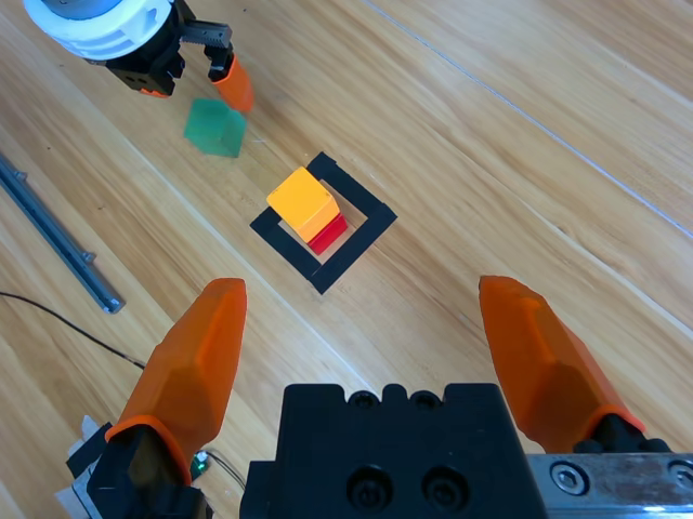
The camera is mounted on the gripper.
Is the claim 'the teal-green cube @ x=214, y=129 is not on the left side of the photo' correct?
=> no
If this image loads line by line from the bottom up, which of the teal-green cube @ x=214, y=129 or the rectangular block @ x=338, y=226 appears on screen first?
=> the rectangular block
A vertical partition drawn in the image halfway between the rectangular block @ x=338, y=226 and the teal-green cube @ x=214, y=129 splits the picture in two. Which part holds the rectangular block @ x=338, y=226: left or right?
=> right
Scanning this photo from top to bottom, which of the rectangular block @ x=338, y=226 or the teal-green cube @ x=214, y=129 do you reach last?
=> the rectangular block
